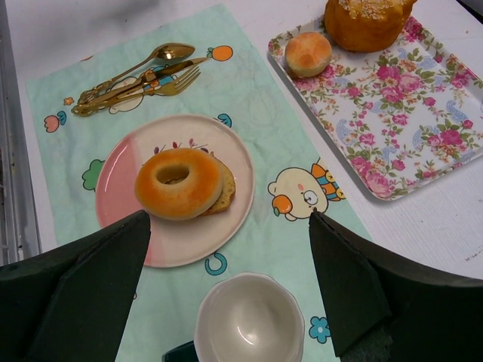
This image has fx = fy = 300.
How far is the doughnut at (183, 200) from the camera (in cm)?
32.8
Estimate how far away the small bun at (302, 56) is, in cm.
41.2
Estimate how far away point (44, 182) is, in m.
0.413
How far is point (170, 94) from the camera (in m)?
0.442
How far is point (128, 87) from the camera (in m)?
0.454
